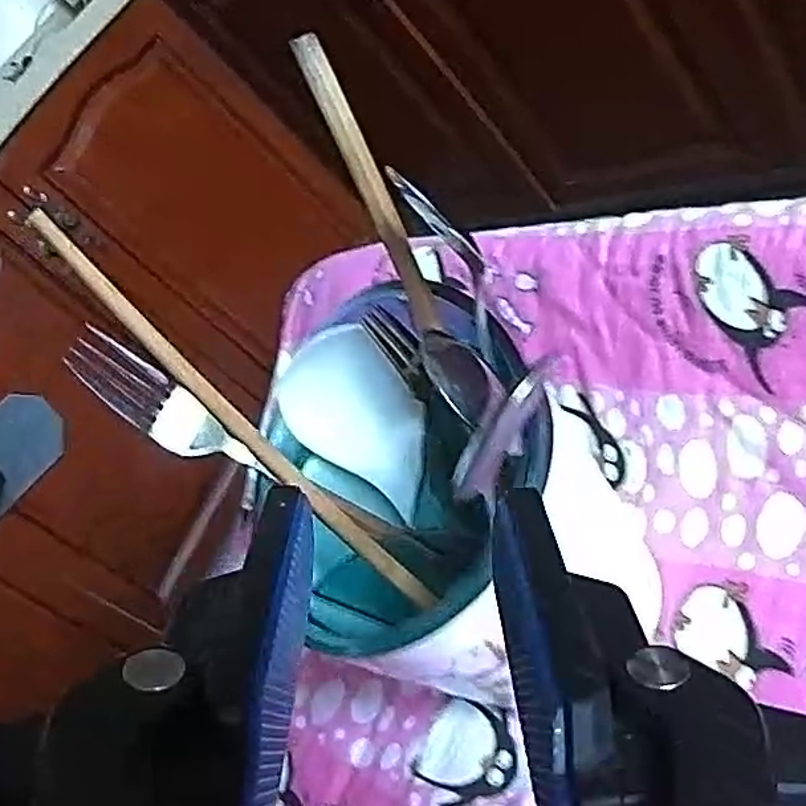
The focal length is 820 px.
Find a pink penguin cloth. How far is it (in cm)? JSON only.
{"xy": [804, 500], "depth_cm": 27.5}
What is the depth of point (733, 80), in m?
0.936
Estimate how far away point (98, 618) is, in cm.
116.9
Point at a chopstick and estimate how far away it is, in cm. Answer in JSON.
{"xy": [347, 135], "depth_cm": 25.4}
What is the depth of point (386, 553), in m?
0.287
